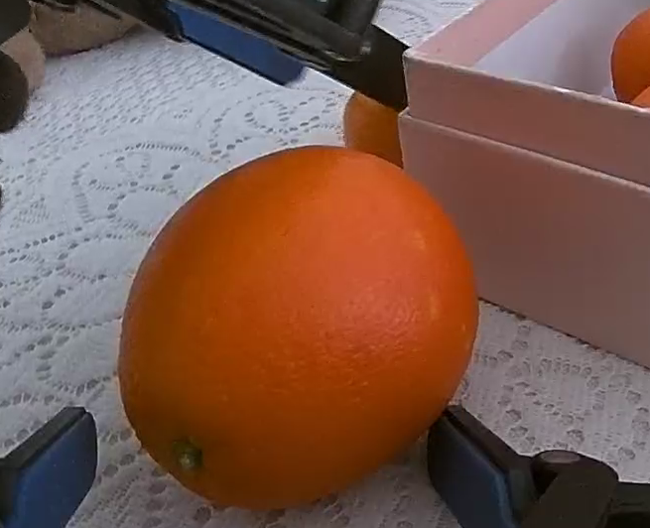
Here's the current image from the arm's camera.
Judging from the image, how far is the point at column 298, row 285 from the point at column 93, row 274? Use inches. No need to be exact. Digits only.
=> 6
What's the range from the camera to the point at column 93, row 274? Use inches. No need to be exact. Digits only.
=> 9
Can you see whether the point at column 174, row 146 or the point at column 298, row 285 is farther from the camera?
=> point at column 174, row 146
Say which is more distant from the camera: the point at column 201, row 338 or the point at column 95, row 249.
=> point at column 95, row 249
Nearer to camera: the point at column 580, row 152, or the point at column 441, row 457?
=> point at column 441, row 457
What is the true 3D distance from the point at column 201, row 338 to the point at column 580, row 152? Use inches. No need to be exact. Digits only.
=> 4
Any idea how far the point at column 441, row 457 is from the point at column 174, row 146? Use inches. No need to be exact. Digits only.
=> 8
